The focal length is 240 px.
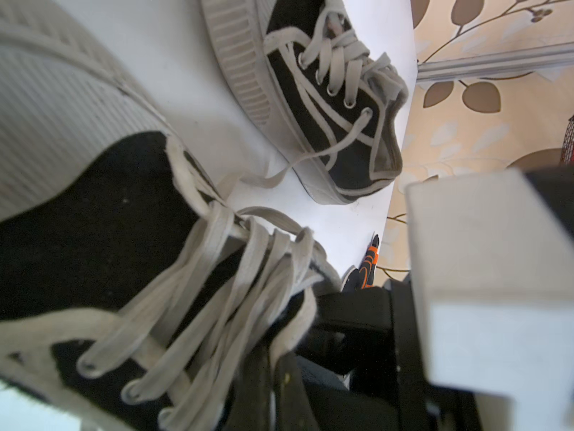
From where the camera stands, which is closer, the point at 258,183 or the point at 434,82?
the point at 258,183

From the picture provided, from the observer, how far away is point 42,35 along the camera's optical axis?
0.213 feet

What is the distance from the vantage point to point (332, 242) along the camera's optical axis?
1.161 ft

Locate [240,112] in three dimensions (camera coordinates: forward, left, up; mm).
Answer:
(165, 33, 67)

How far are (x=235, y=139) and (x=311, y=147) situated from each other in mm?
57

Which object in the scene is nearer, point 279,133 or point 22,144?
point 22,144

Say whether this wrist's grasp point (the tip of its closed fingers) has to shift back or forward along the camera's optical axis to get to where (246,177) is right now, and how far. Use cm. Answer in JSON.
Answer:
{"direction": "forward", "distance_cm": 8.6}

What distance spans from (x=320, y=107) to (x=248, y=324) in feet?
0.445

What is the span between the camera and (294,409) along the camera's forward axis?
6.2 cm

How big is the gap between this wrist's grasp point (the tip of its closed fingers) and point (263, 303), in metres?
0.025

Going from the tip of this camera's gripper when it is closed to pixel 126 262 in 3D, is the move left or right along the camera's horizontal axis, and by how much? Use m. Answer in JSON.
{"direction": "left", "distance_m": 0.052}

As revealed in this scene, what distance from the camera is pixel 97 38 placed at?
88mm

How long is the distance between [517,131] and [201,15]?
2.535ft

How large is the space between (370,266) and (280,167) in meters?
0.379

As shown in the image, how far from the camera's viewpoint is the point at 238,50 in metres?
0.127

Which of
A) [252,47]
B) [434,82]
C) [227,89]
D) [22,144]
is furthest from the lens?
[434,82]

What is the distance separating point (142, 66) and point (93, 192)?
63 millimetres

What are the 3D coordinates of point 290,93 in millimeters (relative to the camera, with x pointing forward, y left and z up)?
(148, -1, 70)

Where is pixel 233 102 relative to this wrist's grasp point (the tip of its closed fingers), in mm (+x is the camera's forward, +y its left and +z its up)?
(62, 30, 120)

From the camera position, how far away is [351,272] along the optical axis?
17.69 inches

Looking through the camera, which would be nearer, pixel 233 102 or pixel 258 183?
pixel 233 102

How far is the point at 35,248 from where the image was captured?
6.9 centimetres

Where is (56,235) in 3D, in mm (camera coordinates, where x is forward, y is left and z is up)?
(71, 73, -6)

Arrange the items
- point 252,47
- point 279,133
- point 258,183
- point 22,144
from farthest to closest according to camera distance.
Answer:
point 258,183
point 279,133
point 252,47
point 22,144

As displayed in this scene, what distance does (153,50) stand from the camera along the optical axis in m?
0.109

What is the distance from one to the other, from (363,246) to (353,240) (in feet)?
0.261

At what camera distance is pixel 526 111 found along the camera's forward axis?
0.608m
